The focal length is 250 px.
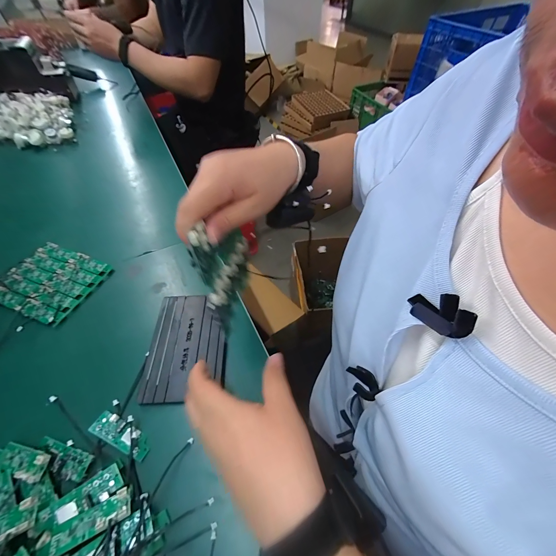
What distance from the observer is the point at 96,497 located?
23.9cm

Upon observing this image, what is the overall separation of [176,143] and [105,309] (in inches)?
28.37

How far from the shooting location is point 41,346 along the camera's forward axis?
0.350 m

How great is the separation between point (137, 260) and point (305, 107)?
1700 millimetres

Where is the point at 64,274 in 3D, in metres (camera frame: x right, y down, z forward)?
(-0.348, -0.005, 0.403)

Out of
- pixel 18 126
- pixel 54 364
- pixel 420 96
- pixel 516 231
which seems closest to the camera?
pixel 516 231

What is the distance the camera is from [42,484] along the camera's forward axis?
0.250 meters

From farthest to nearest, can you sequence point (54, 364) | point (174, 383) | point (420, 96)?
point (54, 364)
point (174, 383)
point (420, 96)

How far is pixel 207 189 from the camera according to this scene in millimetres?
214

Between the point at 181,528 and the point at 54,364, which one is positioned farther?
the point at 54,364

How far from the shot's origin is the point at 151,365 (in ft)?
1.055

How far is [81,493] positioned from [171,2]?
1.010m

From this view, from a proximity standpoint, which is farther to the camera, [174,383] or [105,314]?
[105,314]

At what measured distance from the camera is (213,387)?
0.218m

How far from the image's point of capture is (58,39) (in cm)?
106.4

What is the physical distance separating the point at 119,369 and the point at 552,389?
1.570 ft

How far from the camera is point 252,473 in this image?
0.545ft

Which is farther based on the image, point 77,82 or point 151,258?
point 77,82

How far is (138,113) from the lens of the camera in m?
0.810

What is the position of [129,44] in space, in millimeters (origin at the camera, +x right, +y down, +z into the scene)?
(-383, -604, 641)

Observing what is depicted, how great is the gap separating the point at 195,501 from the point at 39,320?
32.9 centimetres

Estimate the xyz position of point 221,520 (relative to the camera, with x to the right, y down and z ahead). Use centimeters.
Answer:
(-5.6, 23.7, 24.3)

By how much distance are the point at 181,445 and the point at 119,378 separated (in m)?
0.182
